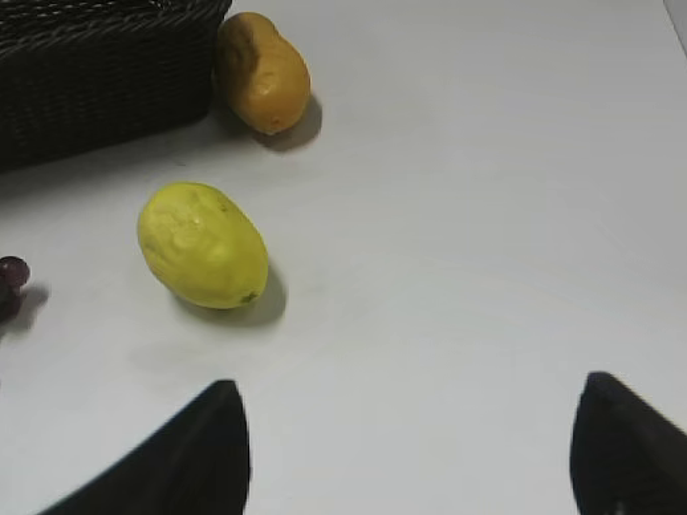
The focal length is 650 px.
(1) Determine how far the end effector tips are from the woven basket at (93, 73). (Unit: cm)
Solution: It's 43.5 centimeters.
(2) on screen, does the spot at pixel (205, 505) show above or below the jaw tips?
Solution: In the picture, the spot at pixel (205, 505) is below the jaw tips.
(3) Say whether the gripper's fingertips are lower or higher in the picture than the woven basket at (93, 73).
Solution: The gripper's fingertips are lower in the picture.
